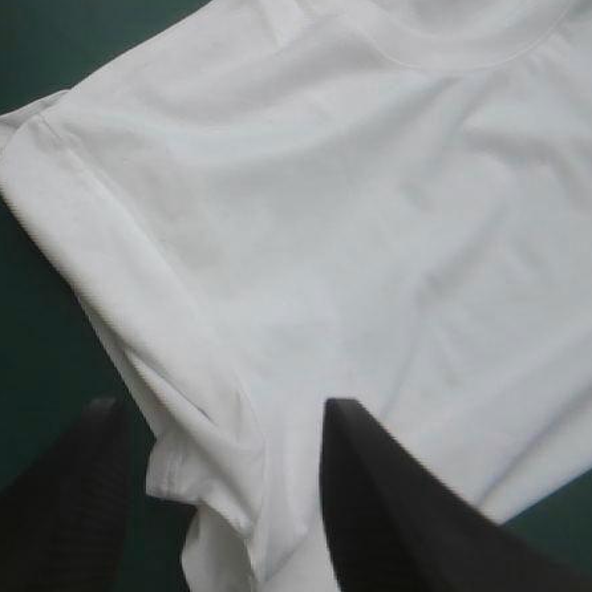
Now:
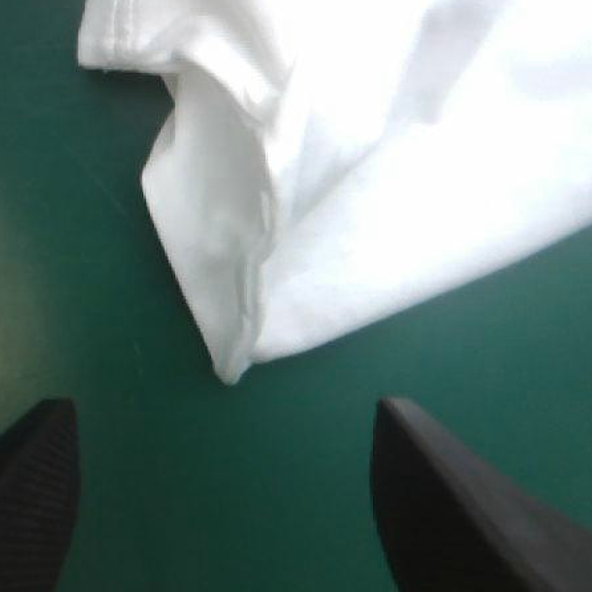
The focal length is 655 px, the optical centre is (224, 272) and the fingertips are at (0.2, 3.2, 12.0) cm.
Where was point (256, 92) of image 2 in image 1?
[242, 522]
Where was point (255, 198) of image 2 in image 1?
[244, 573]
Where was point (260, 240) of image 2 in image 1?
out of view
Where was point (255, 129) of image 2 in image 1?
[242, 540]
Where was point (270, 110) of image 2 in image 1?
[249, 531]
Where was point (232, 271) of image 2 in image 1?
out of view
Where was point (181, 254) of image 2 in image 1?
out of view
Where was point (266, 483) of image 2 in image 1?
out of view
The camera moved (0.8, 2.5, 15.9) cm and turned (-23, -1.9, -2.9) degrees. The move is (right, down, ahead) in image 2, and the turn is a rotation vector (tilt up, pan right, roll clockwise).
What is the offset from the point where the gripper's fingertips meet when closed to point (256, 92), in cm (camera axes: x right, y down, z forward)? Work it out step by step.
In image 1: (242, 522)
Lens distortion: small
Without the rotation = (242, 522) rotated by (23, 1.9, 2.9) degrees = (257, 249)
Disparity in y = 249 - 92 = 157 px
Pixels from centre = 249 - 272 = -23 px
Depth = (focal length × move down - pixels from centre × move ahead) / disparity = (655 × 2.5 - (-23) × 15.9) / 157 = (1637.5 - (-365.7)) / 157 = 2003.2 / 157 = 12.8 cm
Right of the camera = (x - centre x) × depth / focal length = (256 - 224) × 12.8 / 655 = 0.6 cm
Down from the camera = (y - centre y) × depth / focal length = (92 - 272) × 12.8 / 655 = -3.5 cm
From the fingertips = (right, down, depth) - fingertips = (0.6, -3.5, 12.8) - (0.2, 3.2, 12.0) = (0.4, -6.7, 0.8) cm
Between the fingers? no
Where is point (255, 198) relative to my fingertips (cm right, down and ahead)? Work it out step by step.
In image 1: (244, 573)
Lens distortion: small
Without the rotation = (244, 573) rotated by (23, 1.9, 2.9) degrees = (256, 293)
Disparity in y = 293 - 198 = 95 px
Pixels from centre = 293 - 272 = 21 px
Depth = (focal length × move down - pixels from centre × move ahead) / disparity = (655 × 2.5 - 21 × 15.9) / 95 = (1637.5 - 333.9) / 95 = 1303.6 / 95 = 13.7 cm
Right of the camera = (x - centre x) × depth / focal length = (255 - 224) × 13.7 / 655 = 0.6 cm
Down from the camera = (y - centre y) × depth / focal length = (198 - 272) × 13.7 / 655 = -1.5 cm
From the fingertips = (right, down, depth) - fingertips = (0.6, -1.5, 13.7) - (0.2, 3.2, 12.0) = (0.4, -4.7, 1.7) cm
Between the fingers? no
